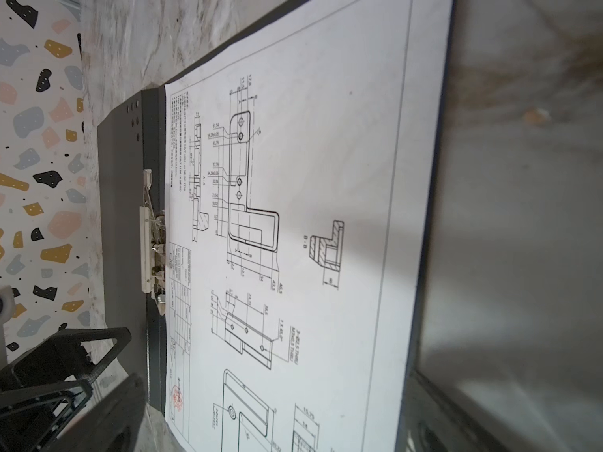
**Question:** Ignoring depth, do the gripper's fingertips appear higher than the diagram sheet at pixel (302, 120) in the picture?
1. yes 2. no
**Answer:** 2. no

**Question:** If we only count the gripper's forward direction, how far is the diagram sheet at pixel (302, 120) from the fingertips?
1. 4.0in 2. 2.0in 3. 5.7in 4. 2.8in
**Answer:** 4. 2.8in

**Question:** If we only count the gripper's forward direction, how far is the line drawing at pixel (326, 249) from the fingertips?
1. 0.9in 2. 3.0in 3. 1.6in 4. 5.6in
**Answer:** 3. 1.6in

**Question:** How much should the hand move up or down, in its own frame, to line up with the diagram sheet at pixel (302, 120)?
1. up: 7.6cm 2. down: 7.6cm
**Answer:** 1. up: 7.6cm

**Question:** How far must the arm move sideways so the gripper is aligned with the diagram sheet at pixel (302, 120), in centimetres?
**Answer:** right: 1.4cm

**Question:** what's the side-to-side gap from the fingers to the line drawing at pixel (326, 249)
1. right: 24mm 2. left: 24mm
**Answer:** 1. right: 24mm

